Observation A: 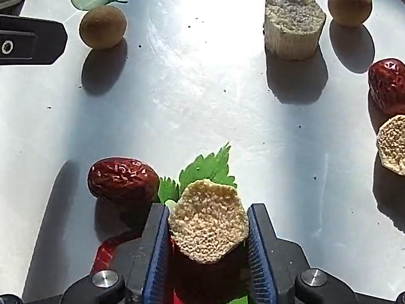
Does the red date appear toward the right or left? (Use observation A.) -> left
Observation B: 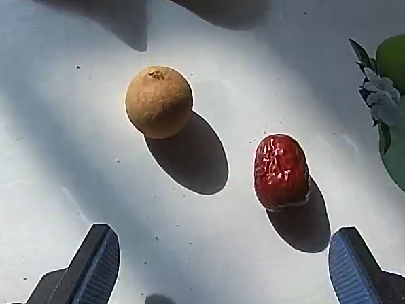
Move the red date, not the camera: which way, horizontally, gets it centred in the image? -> left
